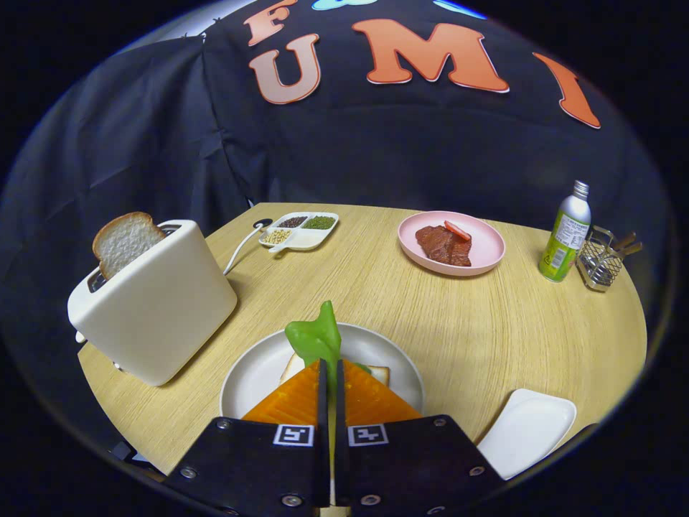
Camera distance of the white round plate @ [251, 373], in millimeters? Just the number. 221
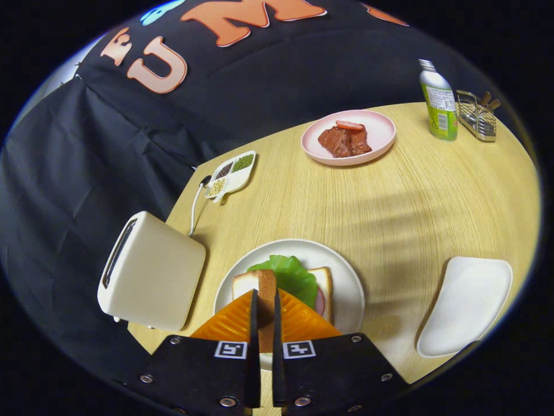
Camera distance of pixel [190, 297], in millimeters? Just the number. 276
